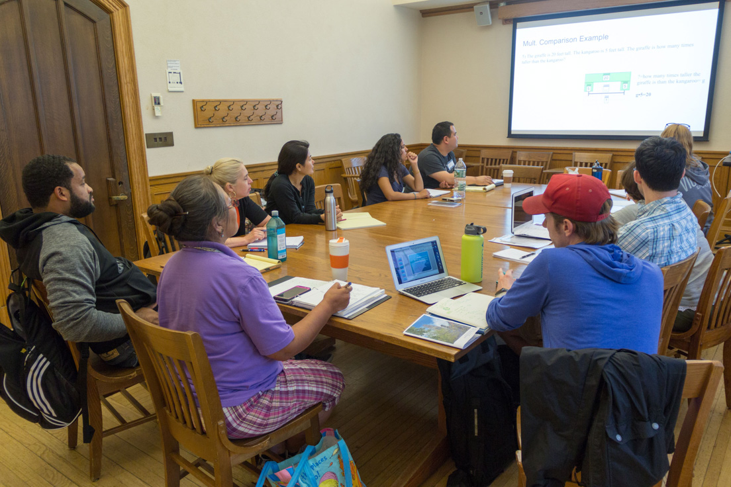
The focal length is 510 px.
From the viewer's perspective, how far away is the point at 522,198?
107 inches

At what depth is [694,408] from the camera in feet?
3.77

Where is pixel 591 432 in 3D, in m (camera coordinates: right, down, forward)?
(0.50, 0.42, 1.13)

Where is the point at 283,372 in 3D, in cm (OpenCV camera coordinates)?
(-27, 42, 165)

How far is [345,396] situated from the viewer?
8.40 feet

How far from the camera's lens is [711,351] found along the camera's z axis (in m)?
2.97

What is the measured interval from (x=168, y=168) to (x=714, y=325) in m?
3.59

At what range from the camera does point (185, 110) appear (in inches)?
156

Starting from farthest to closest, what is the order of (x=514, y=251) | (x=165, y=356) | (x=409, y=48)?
(x=409, y=48)
(x=514, y=251)
(x=165, y=356)

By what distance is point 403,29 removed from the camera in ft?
20.6

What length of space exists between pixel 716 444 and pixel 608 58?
4609 mm

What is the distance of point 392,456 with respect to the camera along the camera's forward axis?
6.85 feet

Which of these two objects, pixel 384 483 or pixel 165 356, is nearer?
pixel 165 356

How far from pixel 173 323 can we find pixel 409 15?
232 inches

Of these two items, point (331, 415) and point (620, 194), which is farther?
point (620, 194)

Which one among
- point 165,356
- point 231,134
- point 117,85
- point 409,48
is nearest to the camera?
point 165,356

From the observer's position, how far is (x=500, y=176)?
589 cm

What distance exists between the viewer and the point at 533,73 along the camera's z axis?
19.7ft

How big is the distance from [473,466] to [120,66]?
3.33 metres

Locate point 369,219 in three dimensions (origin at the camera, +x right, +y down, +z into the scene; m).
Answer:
(0.03, -0.15, 3.09)

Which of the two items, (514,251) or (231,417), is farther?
(514,251)

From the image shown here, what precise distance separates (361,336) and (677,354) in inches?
62.0

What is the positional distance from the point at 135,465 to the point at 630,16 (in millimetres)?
5950
